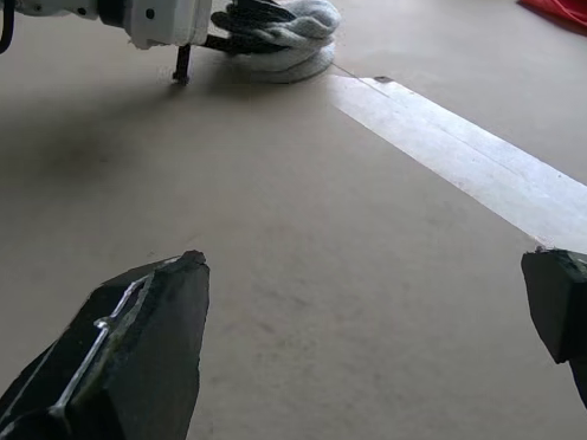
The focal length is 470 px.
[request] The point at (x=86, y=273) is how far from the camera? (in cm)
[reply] about 23.2 cm
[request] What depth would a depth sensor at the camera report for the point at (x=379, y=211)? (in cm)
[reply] about 24.1 cm
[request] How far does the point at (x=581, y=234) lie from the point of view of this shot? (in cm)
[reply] about 21.3 cm
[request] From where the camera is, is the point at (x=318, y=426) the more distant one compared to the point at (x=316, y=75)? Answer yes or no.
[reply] no
